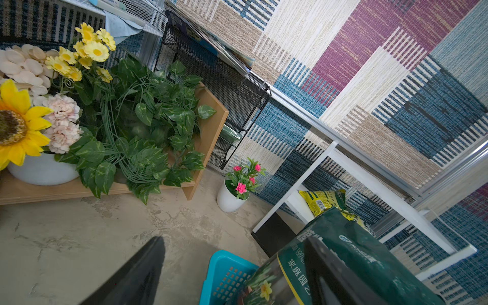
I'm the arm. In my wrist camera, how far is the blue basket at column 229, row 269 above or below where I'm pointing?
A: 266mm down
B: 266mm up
A: 266mm down
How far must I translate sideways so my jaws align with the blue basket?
12mm to the left
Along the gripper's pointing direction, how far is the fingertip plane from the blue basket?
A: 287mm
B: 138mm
B: 138mm
